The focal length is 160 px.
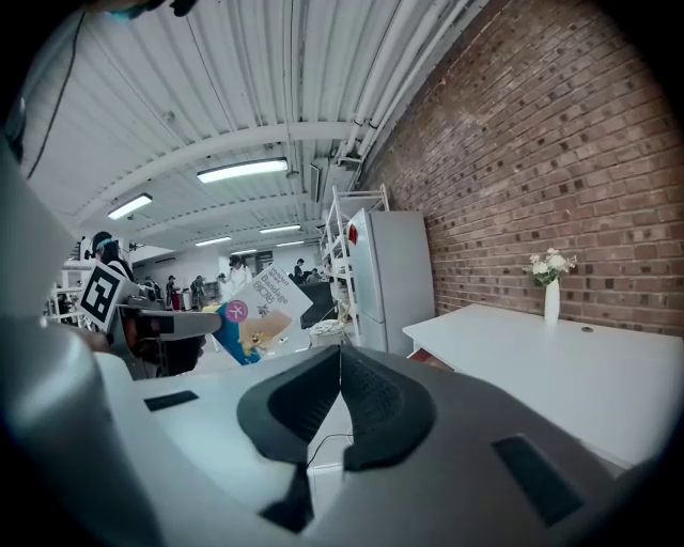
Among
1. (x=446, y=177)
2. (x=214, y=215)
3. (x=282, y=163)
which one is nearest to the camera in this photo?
(x=446, y=177)

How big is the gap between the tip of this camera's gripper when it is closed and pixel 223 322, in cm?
15.7

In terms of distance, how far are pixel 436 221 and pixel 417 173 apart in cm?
50.4

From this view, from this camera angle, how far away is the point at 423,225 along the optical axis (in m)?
1.25

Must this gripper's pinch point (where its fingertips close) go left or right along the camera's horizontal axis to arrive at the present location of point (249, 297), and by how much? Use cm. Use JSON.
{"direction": "left", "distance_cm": 11.6}

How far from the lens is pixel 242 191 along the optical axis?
291.6 centimetres

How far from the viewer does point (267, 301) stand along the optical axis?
0.21 meters

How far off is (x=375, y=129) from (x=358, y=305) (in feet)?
6.09

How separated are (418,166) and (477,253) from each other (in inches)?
36.78

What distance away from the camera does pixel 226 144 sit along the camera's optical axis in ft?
4.50

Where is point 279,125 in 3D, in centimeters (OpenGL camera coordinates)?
(-73.0, 173.0, -146.5)

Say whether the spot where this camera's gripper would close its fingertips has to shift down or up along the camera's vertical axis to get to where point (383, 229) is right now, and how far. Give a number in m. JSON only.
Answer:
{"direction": "up", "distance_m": 0.369}

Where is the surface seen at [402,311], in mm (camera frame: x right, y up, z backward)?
(475, -310, -1198)

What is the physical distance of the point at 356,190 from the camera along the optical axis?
9.427 ft

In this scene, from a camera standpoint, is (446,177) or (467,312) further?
(446,177)

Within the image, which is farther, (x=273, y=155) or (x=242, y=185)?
(x=242, y=185)

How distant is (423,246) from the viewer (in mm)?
1251

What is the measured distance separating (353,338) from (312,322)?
1.908ft

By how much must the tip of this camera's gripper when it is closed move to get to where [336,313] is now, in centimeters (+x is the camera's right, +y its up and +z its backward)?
(-6.3, -51.6, -204.7)

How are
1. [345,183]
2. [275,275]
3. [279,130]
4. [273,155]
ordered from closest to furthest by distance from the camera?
[275,275] < [279,130] < [273,155] < [345,183]

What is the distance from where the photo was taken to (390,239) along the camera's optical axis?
1177 millimetres

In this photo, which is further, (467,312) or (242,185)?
(242,185)

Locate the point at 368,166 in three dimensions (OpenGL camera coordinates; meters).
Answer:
(0.416, 1.635, -2.237)

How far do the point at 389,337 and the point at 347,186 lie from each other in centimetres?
265.9

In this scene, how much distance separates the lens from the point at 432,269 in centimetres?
134.3

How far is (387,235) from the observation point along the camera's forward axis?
1.17 metres

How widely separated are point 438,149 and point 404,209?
0.71 meters
